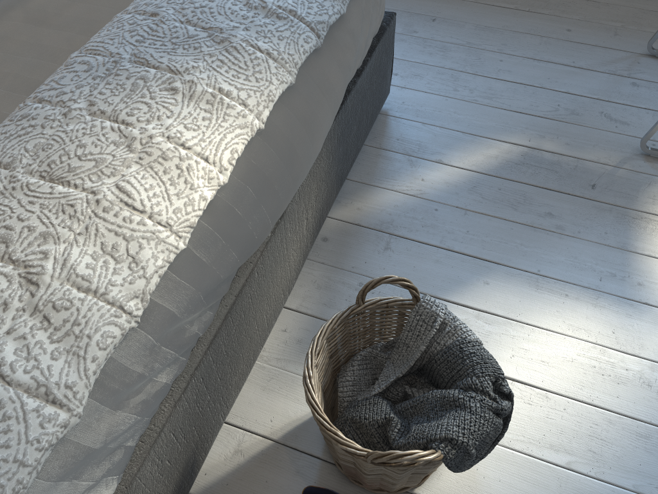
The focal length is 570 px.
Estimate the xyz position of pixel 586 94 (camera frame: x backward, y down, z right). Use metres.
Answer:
(-1.90, -0.54, 0.86)

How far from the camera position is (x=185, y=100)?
3.14 feet

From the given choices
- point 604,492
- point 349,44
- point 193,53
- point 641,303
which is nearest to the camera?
point 193,53

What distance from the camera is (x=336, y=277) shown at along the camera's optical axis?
146 centimetres

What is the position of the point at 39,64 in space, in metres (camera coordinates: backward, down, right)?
(-1.09, -0.37, -0.55)

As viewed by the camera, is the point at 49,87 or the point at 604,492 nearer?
the point at 49,87

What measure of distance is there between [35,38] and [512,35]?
5.42 ft

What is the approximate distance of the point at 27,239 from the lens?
0.78 m

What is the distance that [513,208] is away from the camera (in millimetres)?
1596

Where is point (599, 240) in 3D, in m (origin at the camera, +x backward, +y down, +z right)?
(-1.52, -0.05, 0.72)

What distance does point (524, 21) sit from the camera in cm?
218

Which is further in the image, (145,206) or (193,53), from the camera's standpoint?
(193,53)

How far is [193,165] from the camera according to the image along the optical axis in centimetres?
89

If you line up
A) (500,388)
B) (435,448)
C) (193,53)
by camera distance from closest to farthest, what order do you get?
(435,448)
(500,388)
(193,53)

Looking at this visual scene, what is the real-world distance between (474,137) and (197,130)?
1.10 m

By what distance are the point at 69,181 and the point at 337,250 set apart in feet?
2.61

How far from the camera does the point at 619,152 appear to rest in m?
1.73

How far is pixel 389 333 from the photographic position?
3.73ft

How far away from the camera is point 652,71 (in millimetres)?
1973

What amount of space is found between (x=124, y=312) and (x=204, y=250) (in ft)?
0.58

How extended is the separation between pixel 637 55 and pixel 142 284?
1990 millimetres

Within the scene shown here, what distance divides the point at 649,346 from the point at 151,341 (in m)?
1.13

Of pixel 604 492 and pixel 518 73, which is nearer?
pixel 604 492
